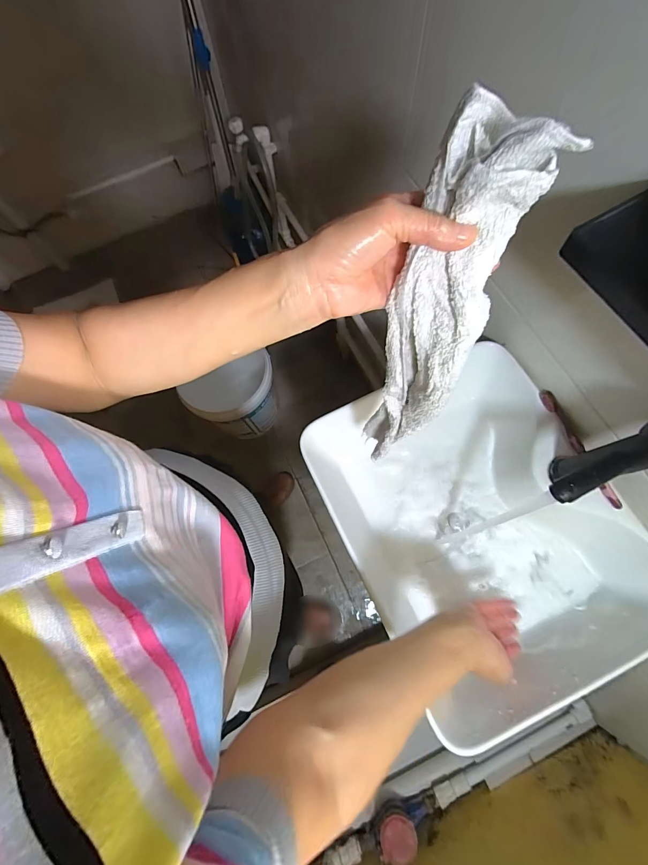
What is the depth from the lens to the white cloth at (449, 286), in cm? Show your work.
Edge pixels: (563, 123), (372, 458)
Actual size across the view: about 34.9 cm
Apparent size = sqrt((563 - 372)^2 + (458 - 123)^2) = 386 px
Focal length: about 350 px
Distance from the camera = focal length * actual size / apparent size = 350 * 34.9 / 386 = 31.6 cm
